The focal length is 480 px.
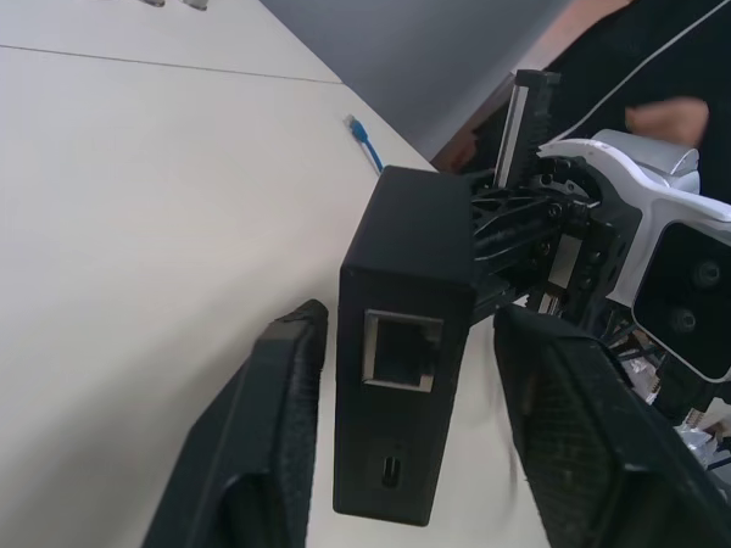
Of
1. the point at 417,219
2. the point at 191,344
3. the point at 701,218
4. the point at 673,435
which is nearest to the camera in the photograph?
the point at 673,435

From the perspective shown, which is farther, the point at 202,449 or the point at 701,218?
the point at 701,218

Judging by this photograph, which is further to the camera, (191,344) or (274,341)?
(191,344)

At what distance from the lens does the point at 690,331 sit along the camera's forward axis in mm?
142

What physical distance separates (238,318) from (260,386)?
0.189 meters

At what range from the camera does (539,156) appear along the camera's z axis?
16.6 cm

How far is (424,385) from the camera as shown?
89mm

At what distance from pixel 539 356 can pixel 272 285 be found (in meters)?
0.224

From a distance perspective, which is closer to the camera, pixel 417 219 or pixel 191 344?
pixel 417 219

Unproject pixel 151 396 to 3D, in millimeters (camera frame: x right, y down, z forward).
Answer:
(-85, 49, 190)

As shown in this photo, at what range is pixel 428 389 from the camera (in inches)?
3.51

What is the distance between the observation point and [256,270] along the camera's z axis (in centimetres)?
28.6

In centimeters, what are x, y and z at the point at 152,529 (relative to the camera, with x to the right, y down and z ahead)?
(-2.4, 2.9, 5.5)

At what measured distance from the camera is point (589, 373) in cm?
6.9

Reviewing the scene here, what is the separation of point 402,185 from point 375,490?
0.228ft

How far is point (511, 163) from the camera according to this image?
0.531ft

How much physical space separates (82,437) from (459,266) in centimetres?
14.9

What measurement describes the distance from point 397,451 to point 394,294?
1.36 inches

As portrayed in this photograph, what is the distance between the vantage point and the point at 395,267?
0.083 metres

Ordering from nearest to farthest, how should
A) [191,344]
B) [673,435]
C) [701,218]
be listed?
[673,435], [701,218], [191,344]

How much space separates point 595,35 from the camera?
33.39 inches

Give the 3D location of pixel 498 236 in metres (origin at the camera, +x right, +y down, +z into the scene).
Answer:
(0.039, -0.011, 0.140)

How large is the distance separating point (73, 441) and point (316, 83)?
0.591 meters
